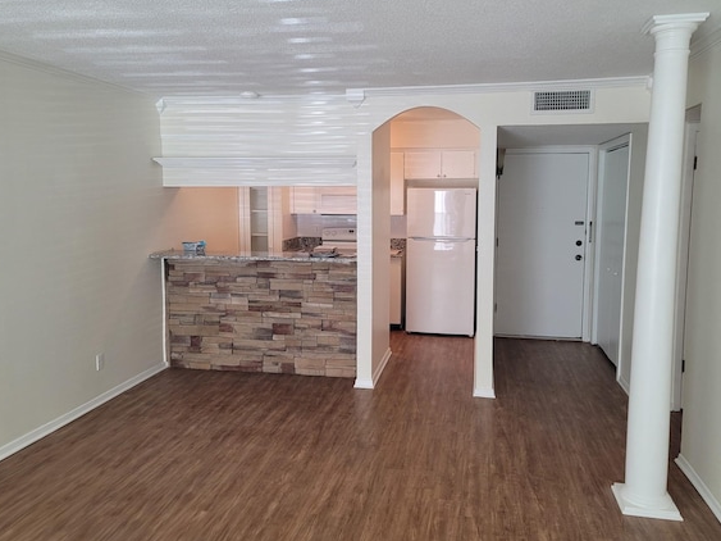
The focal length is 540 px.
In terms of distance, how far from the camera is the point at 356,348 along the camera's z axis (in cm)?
452

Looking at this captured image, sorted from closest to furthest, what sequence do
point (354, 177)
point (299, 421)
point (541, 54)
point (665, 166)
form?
point (665, 166) < point (541, 54) < point (299, 421) < point (354, 177)

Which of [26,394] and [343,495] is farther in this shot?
[26,394]

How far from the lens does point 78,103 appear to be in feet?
12.1

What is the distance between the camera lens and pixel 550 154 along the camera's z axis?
5563 mm

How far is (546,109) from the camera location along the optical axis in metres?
3.87

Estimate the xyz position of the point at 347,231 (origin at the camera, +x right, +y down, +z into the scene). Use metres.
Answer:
(-0.16, -0.50, 6.91)

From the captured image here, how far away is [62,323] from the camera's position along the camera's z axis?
11.9 feet

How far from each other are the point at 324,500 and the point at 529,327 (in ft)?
12.3

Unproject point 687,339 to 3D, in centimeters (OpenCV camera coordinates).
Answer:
(180, 38, 297)

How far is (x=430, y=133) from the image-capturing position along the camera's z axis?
598 cm

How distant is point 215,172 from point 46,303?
1753 mm

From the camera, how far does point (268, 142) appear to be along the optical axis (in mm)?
4584

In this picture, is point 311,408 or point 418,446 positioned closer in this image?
point 418,446

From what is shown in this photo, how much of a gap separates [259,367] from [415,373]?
137 cm

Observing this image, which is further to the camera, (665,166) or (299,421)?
(299,421)

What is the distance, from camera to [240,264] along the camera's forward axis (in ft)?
15.5

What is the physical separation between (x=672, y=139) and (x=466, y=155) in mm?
3590

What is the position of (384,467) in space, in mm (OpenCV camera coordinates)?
(139, 1111, 3105)

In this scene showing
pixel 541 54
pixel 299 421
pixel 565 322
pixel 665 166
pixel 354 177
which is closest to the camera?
pixel 665 166

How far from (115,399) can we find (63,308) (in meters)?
0.90

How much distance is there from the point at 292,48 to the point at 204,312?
104 inches

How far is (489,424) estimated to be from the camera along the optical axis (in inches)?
145
